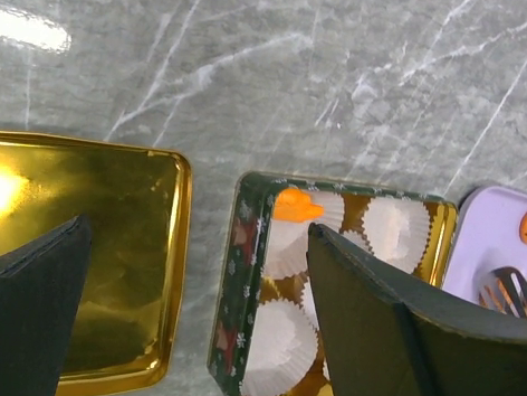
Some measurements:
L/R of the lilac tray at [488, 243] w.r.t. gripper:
right
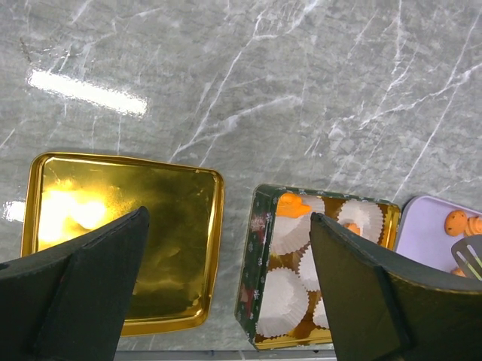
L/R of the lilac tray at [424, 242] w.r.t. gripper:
right
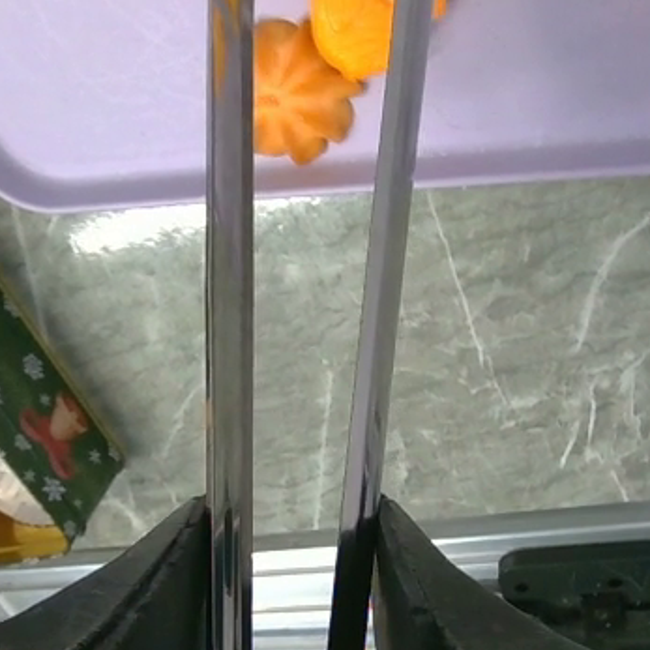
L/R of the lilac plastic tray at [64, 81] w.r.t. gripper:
left
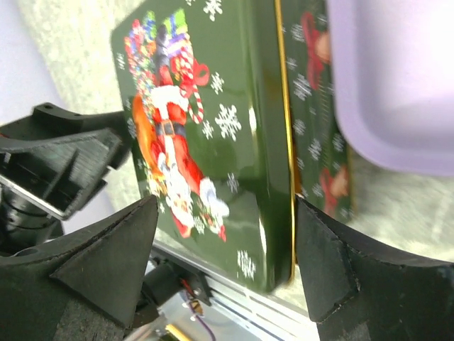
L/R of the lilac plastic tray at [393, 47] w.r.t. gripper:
right
